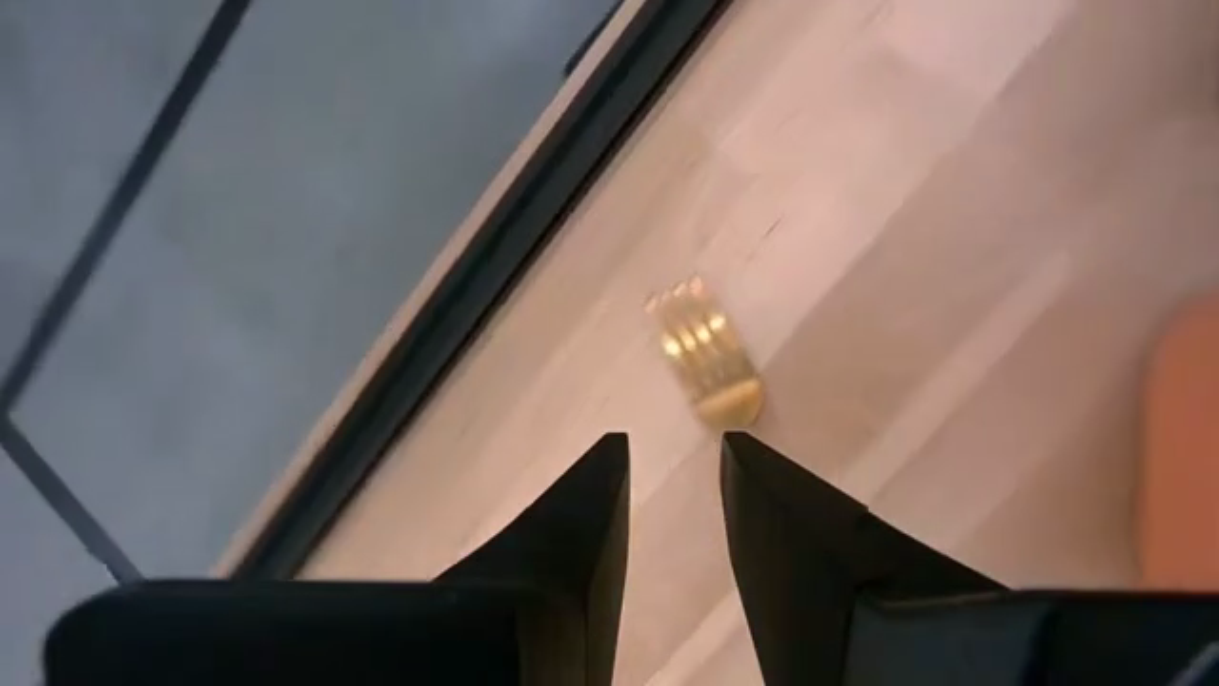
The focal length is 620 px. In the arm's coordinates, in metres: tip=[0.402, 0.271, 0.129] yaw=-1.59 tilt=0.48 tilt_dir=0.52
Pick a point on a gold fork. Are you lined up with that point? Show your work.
Gold fork: pixel (707, 357)
Spot straight below the gripper: (732, 419)
Gap right in the image: about -0.008 m
Gap up in the image: about 0.024 m
Image right, in the arm's axes = (cos(yaw), sin(yaw)) = (cos(-1.59), sin(-1.59)) = (-0.019, -1.000)
Image up, in the arm's axes = (-sin(yaw), cos(yaw)) = (1.000, -0.019)
Move = gap right * image right + gap up * image up = -0.008 * (-0.019, -1.000) + 0.024 * (1.000, -0.019) = (0.024, 0.008) m
Target = tip + move = (0.402, 0.271) + (0.024, 0.008) = (0.426, 0.279) m
Distance to move = sqrt(0.024^2 + 0.008^2) = 0.025 m
Lined up (within 0.02 m)? 0.025 >= 0.02, so no
